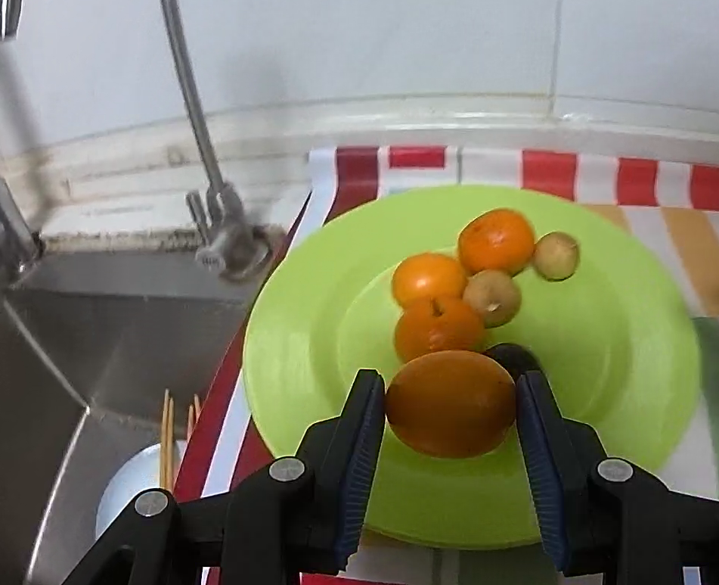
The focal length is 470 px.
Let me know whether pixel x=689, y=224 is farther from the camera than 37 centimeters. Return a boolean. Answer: False
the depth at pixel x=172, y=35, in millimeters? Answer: 212 millimeters
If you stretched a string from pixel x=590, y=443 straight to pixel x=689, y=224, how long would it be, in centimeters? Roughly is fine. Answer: 27 centimeters
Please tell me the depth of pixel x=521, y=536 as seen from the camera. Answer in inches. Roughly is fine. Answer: 6 inches
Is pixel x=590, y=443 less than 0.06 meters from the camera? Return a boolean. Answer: False
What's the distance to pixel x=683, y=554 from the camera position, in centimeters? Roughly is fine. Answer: 5 centimeters
